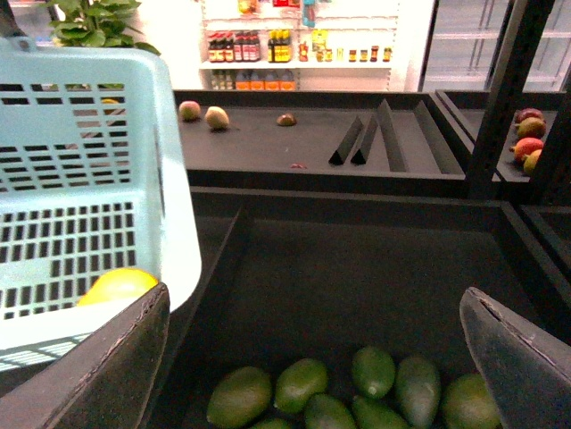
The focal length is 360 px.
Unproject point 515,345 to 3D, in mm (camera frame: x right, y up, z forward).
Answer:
(52, -28, 79)

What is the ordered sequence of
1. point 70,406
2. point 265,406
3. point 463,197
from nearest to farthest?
1. point 70,406
2. point 265,406
3. point 463,197

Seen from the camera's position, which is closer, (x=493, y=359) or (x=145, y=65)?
(x=493, y=359)

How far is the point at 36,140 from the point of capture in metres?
0.375

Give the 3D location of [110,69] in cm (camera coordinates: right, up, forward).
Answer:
(-17.1, 14.5, 34.3)

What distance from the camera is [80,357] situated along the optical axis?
70 millimetres

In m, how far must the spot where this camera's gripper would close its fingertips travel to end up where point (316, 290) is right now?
0.589

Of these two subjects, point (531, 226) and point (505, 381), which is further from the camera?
point (531, 226)

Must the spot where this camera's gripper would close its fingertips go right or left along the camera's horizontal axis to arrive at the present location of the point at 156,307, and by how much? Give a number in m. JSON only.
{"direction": "left", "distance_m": 0.041}

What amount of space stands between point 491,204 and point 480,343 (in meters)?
0.798

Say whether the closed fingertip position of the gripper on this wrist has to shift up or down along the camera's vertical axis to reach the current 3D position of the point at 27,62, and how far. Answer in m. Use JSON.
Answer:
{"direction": "up", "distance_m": 0.167}

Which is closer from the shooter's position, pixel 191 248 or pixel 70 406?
pixel 70 406

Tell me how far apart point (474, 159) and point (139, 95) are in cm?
73.6

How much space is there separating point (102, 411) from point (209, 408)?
1.415 feet

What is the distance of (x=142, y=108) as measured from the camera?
37.2cm

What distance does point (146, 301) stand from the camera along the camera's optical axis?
0.291 ft

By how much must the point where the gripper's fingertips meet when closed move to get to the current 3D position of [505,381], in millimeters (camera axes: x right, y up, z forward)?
(44, -16, -18)

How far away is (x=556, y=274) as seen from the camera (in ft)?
2.011

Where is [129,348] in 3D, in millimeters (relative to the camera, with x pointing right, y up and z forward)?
(-35, -29, 78)

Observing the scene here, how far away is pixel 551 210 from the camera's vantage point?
2.547 ft

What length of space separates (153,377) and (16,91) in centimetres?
36.7

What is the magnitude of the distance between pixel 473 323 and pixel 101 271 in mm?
383

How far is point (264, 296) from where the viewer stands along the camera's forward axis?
2.115 ft

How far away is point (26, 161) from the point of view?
390 millimetres

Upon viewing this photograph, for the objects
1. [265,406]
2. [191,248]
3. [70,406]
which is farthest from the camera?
[265,406]

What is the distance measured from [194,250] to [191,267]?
13 mm

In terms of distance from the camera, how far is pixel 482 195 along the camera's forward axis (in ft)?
2.741
